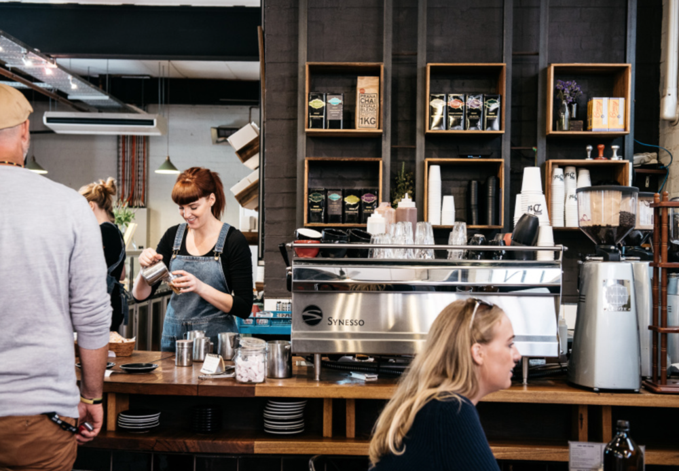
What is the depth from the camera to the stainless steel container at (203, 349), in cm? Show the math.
Opposite edges: (202, 336), (202, 361)
Real size across the view ≈ 10.2 cm
Apparent size = 361 - 336 = 25 px
Focal length ≈ 590 px
Depth = focal length × real size / apparent size = 590 × 10.2 / 25 = 240.7 cm
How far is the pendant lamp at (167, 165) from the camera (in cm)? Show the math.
Opposite edges: (154, 172), (180, 172)
Real size across the view ≈ 37.1 cm
Apparent size = 180 - 154 = 26 px
Depth = focal length × real size / apparent size = 590 × 37.1 / 26 = 841.9 cm
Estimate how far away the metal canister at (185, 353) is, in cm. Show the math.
Opposite edges: (184, 339), (183, 366)
Real size across the view ≈ 10.8 cm
Apparent size = √((184 - 183)² + (366 - 339)²) = 27 px
Depth = focal length × real size / apparent size = 590 × 10.8 / 27 = 236.0 cm
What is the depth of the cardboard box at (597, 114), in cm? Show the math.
Opposite edges: (597, 97), (597, 131)
Real size across the view ≈ 23.0 cm
Apparent size = 131 - 97 = 34 px
Depth = focal length × real size / apparent size = 590 × 23.0 / 34 = 399.1 cm
